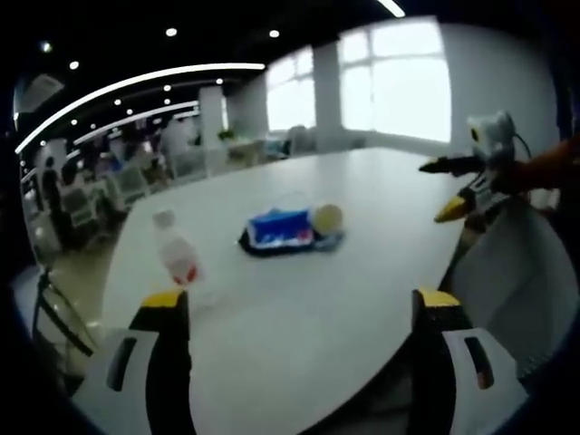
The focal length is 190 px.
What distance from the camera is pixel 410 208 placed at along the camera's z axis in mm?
572

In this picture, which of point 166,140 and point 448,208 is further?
point 166,140

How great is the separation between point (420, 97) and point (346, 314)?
2.638 m

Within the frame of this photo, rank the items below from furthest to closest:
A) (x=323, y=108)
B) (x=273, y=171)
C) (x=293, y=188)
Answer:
(x=323, y=108) → (x=273, y=171) → (x=293, y=188)

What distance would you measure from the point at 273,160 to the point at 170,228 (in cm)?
293.7

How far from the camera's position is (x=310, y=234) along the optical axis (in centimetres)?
41.7

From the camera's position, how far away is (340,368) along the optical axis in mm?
180

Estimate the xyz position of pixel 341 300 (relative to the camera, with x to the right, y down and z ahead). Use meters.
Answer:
(0.071, 0.143, 0.288)

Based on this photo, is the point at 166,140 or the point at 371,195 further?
the point at 166,140

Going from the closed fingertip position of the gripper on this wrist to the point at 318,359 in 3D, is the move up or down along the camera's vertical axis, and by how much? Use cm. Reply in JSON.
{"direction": "down", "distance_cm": 13.8}

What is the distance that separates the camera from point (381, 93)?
2161 millimetres

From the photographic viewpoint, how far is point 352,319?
25.1 centimetres

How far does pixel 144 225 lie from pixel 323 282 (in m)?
0.651

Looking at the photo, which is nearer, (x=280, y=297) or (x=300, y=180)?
(x=280, y=297)

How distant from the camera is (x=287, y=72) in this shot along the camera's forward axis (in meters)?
3.403

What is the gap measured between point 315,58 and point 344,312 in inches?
152.09

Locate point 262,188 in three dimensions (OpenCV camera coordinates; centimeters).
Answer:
(-15.2, -10.4, 81.5)

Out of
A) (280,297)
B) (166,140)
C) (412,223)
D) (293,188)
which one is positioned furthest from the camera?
(166,140)

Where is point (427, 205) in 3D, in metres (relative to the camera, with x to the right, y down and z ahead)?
(0.469, -0.029, 0.585)

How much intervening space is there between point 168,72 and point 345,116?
3577mm

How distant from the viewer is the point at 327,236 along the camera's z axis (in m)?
0.430

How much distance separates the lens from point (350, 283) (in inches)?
12.64

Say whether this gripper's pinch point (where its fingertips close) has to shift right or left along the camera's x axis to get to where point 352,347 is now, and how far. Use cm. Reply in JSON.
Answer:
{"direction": "right", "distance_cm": 7.6}

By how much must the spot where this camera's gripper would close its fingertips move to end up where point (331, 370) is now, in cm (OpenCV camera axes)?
(4.4, 14.6, 5.5)

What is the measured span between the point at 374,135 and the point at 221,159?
2.478m

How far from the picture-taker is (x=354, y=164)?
46.18 inches

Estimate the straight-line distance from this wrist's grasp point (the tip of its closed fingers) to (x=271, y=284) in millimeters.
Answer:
226
